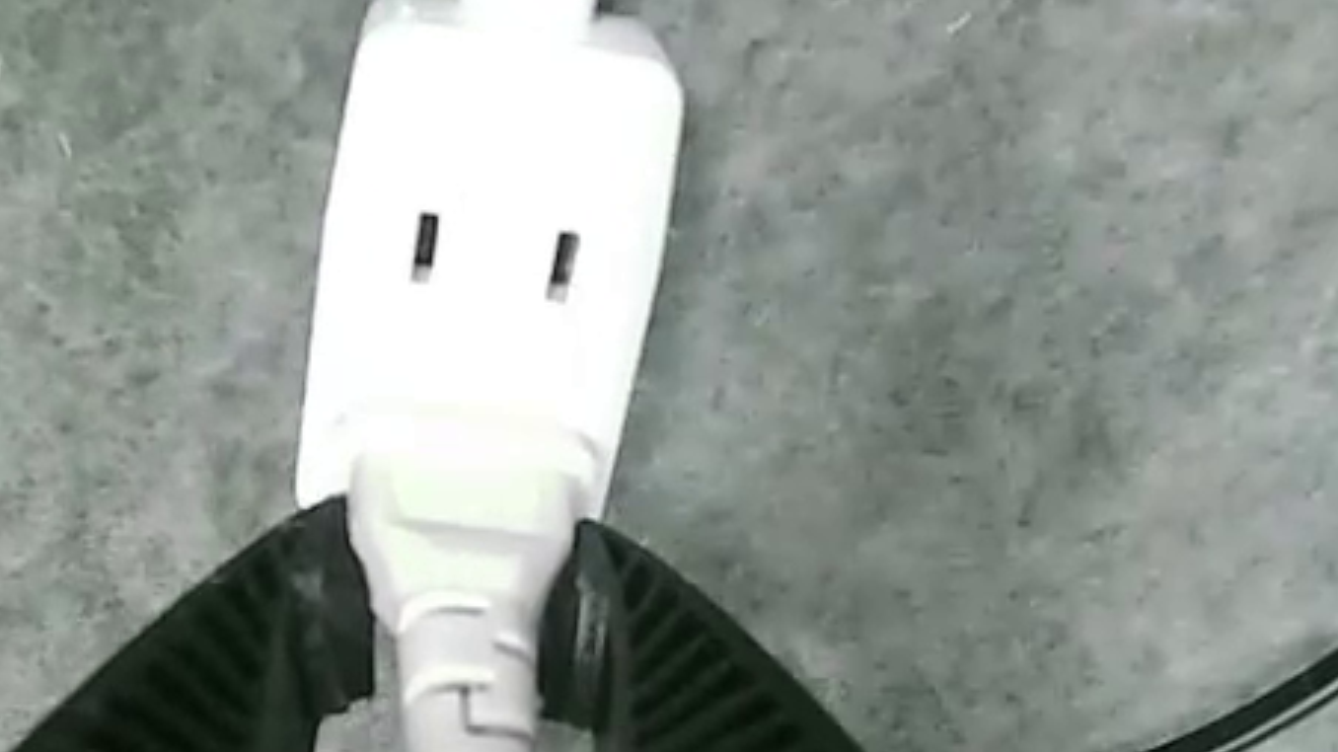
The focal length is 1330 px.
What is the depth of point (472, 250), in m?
0.119
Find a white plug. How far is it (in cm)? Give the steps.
Position in the image: (498, 199)
Opposite edges: (314, 325), (632, 383)
Size in the image = √((632 - 314)² + (383 - 325)²) = 323 px
Physical size ≈ 3.0 cm
Distance = focal length · physical size / size in the image = 1330 · 3.0 / 323 = 12.4 cm
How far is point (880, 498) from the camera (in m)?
0.150
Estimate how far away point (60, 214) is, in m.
0.132
